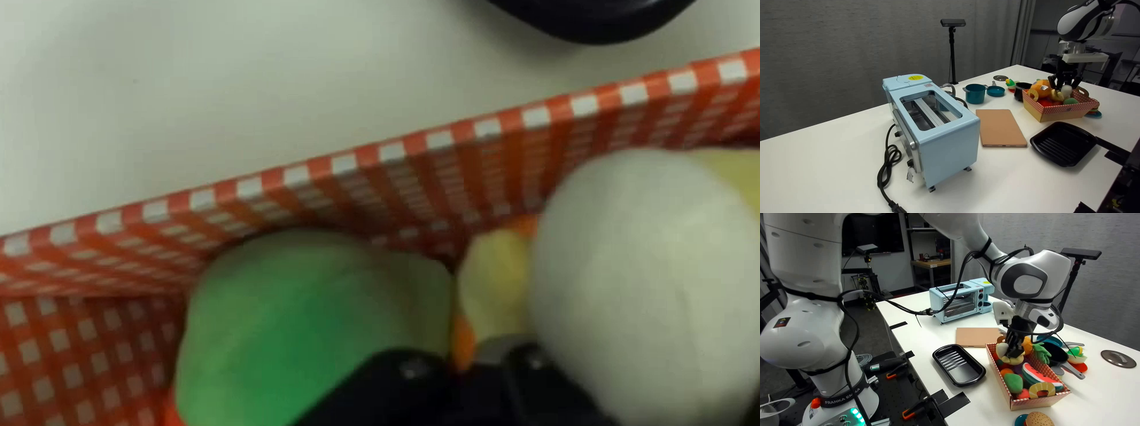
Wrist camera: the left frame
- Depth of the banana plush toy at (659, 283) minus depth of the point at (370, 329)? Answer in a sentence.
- Depth difference is -77 mm.
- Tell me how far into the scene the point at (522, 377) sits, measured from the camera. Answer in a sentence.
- I'd estimate 121 mm.
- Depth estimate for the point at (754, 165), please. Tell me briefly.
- 148 mm.
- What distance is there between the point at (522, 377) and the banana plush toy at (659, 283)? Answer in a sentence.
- That's roughly 24 mm.
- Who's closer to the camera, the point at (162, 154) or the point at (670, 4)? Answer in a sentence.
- That's the point at (670, 4).
